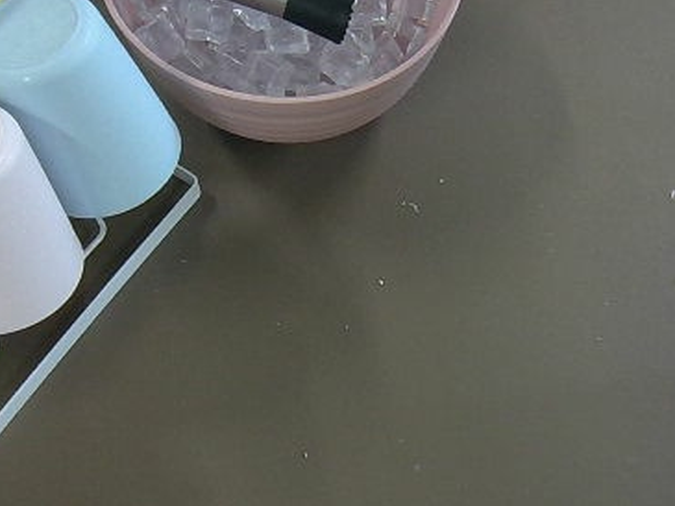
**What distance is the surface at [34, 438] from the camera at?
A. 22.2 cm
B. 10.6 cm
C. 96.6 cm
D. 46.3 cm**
D

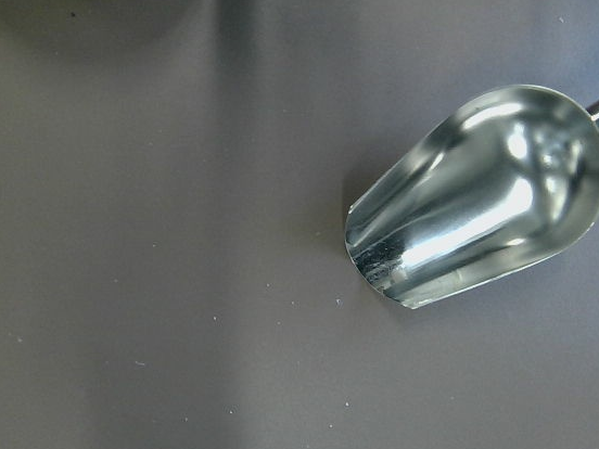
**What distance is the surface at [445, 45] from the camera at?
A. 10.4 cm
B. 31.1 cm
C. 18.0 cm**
B

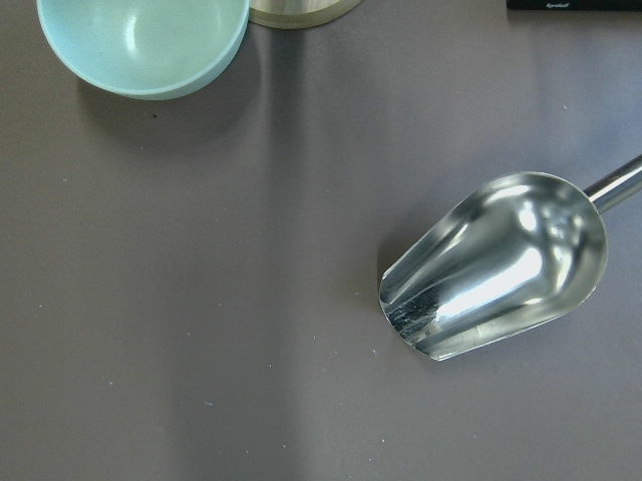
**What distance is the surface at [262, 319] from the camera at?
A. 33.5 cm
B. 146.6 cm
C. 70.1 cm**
A

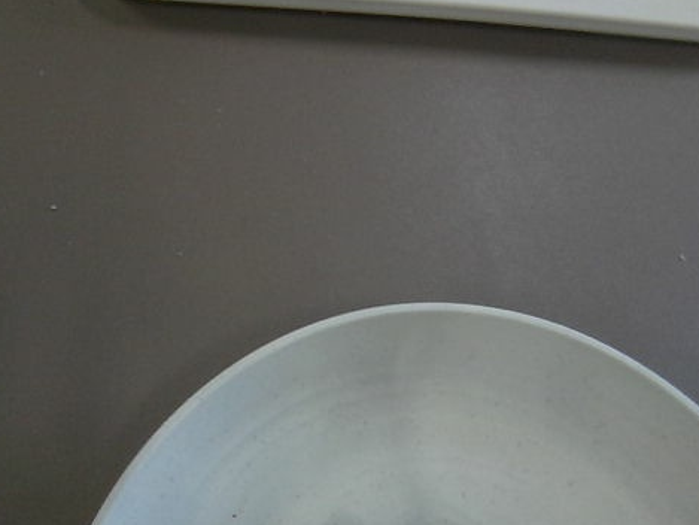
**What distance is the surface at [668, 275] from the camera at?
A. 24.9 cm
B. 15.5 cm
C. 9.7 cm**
A

